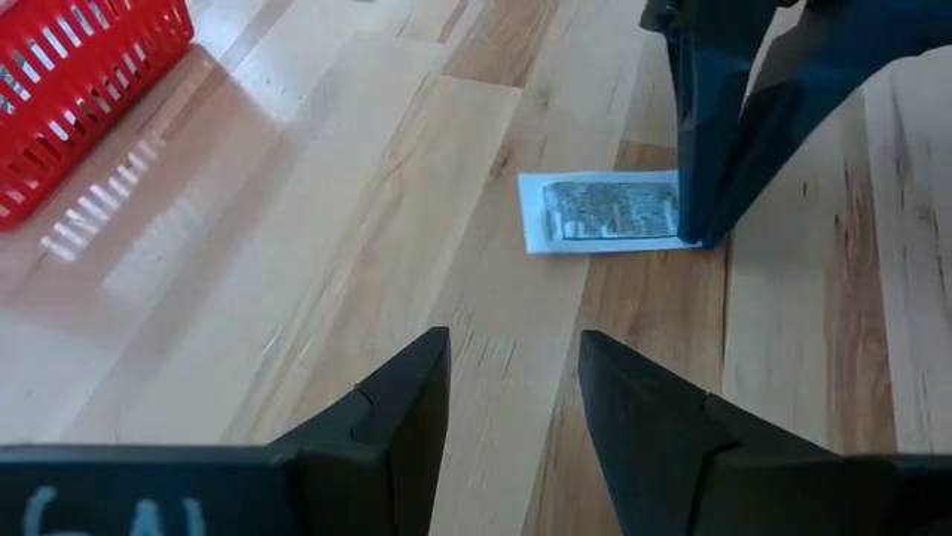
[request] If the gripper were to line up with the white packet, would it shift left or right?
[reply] Right
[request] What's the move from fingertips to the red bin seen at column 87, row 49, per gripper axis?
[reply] 0.163 meters to the left / 0.074 meters up / 0.107 meters forward
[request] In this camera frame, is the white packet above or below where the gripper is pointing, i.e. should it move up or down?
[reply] Up
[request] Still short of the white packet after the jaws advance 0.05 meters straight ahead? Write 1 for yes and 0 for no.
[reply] 1
